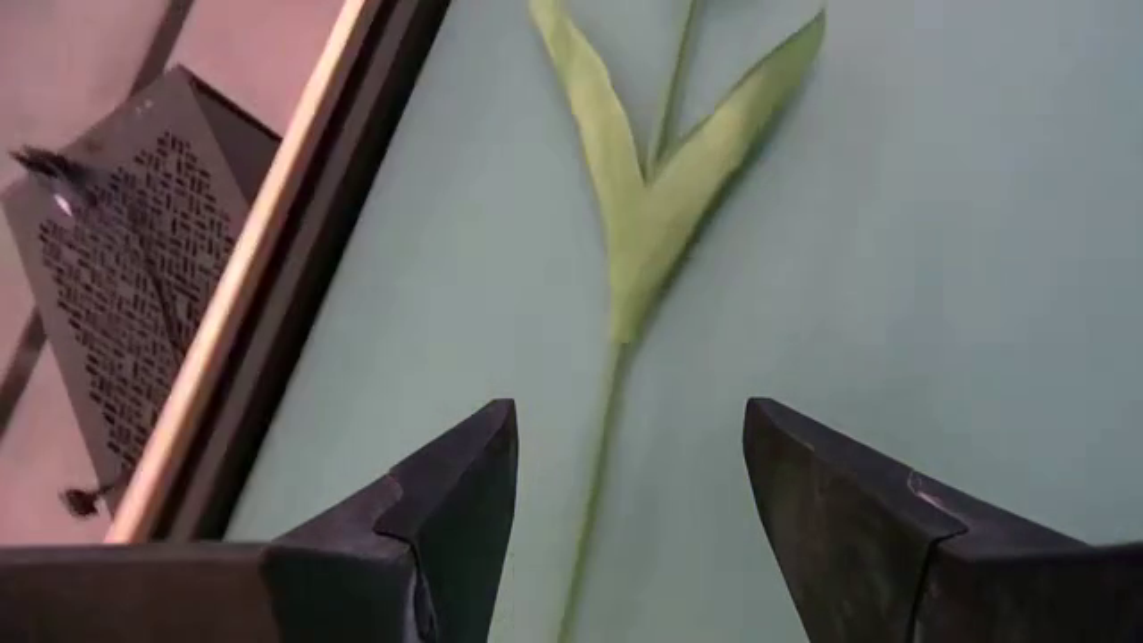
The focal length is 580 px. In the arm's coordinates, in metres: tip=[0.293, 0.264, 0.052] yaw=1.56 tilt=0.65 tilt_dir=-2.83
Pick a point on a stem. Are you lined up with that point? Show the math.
Stem: pixel (617, 363)
Where the gripper would land if lowered vertically: (659, 444)
Error right in the picture ≈ -0.011 m
Error up in the picture ≈ 0.022 m
Picture right, in the arm's axes = (cos(yaw), sin(yaw)) = (cos(1.56), sin(1.56)) = (0.011, 1.000)
Picture up, in the arm's axes = (-sin(yaw), cos(yaw)) = (-1.000, 0.011)
Move = error right * picture right + error up * picture up = -0.011 * (0.011, 1.000) + 0.022 * (-1.000, 0.011) = (-0.022, -0.011) m
Goal = tip + move = (0.293, 0.264) + (-0.022, -0.011) = (0.271, 0.253) m
Distance to move = sqrt((-0.022)^2 + (-0.011)^2) = 0.025 m
Lined up (within 0.02 m)? 0.025 >= 0.02, so no
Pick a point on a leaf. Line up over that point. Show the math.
Leaf: pixel (656, 206)
Where the gripper would land if lowered vertically: (659, 444)
Error right in the picture ≈ 0.003 m
Error up in the picture ≈ 0.060 m
Picture right, in the arm's axes = (cos(yaw), sin(yaw)) = (cos(1.56), sin(1.56)) = (0.011, 1.000)
Picture up, in the arm's axes = (-sin(yaw), cos(yaw)) = (-1.000, 0.011)
Move = error right * picture right + error up * picture up = 0.003 * (0.011, 1.000) + 0.060 * (-1.000, 0.011) = (-0.060, 0.004) m
Goal = tip + move = (0.293, 0.264) + (-0.060, 0.004) = (0.233, 0.268) m
Distance to move = sqrt((-0.060)^2 + 0.004^2) = 0.060 m
Lined up already (within 0.02 m)? 0.060 >= 0.02, so no
